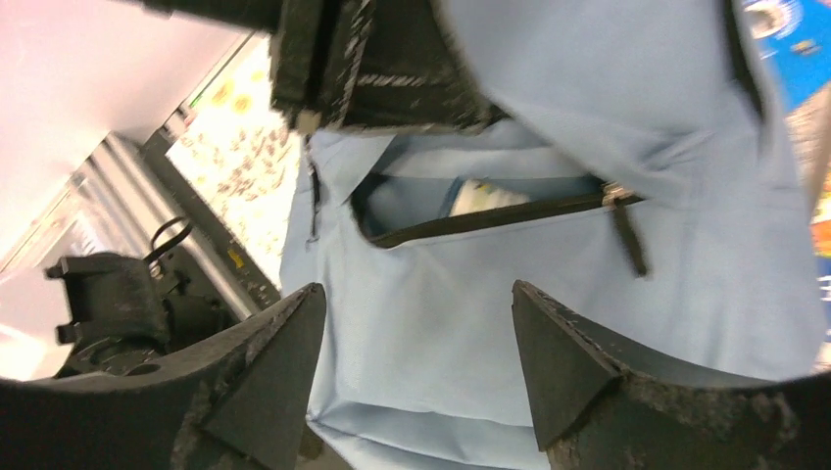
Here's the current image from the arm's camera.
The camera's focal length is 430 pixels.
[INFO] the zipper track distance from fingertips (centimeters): 12.8
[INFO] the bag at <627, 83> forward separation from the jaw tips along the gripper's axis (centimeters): 13.8
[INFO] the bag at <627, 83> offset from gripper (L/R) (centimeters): 11.8 to the right
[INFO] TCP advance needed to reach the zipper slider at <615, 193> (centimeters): 9.0
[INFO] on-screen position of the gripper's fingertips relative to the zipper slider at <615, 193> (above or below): below
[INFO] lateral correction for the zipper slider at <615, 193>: right
